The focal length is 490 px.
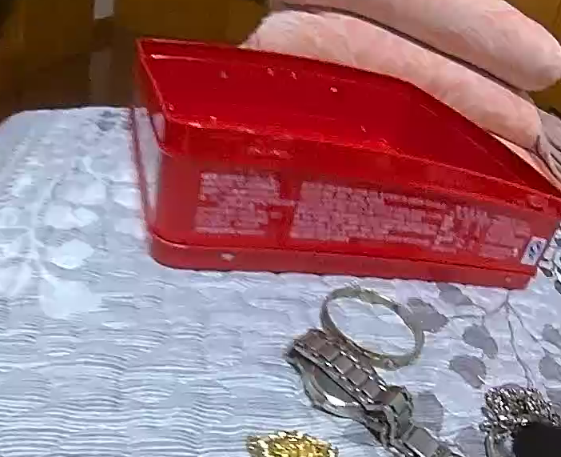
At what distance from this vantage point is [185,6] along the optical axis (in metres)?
3.56

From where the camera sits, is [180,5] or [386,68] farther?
[180,5]

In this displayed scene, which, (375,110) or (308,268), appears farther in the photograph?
(375,110)

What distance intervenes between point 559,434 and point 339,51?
2.935 feet

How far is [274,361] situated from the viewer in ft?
0.60

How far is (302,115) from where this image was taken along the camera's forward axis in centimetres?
43.8

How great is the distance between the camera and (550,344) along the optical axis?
0.26m

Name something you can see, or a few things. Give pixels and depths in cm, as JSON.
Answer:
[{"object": "red box", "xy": [338, 174], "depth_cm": 21.5}, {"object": "leaf-patterned tablecloth", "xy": [50, 334], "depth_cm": 16.5}]

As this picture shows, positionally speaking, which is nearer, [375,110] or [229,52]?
[229,52]

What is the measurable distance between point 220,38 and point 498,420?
3822mm

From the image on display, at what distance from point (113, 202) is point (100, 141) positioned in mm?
94

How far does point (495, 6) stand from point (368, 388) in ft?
3.24

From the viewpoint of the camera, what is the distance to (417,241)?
0.25 m

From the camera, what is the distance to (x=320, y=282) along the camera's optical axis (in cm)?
23.6

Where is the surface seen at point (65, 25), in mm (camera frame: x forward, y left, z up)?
(2266, 1025, 1136)

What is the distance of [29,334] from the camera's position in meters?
0.16

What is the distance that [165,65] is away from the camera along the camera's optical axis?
14.88 inches

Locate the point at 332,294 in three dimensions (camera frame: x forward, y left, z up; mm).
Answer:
(224, -24, -30)
